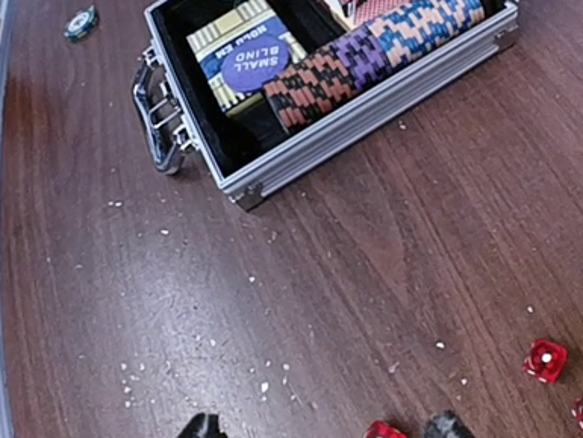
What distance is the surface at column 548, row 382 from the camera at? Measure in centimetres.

20.9 cm

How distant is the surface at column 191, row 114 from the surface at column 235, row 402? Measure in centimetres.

17.3 cm

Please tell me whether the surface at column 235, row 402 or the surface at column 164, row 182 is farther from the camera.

the surface at column 164, row 182

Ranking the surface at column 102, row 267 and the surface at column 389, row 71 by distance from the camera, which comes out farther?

the surface at column 102, row 267

